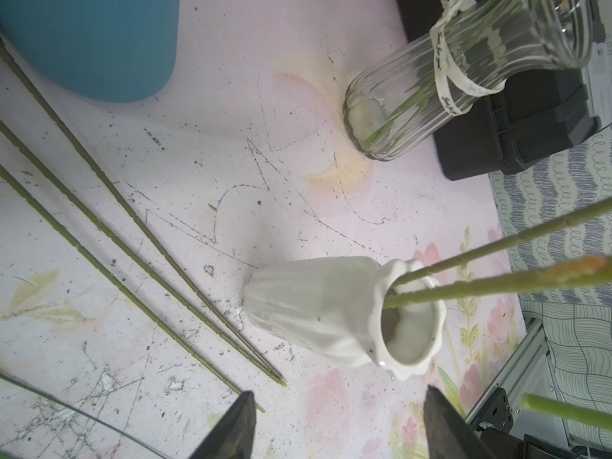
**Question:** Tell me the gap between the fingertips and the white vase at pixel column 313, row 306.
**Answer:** about 6.2 centimeters

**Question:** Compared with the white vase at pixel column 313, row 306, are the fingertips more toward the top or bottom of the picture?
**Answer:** bottom

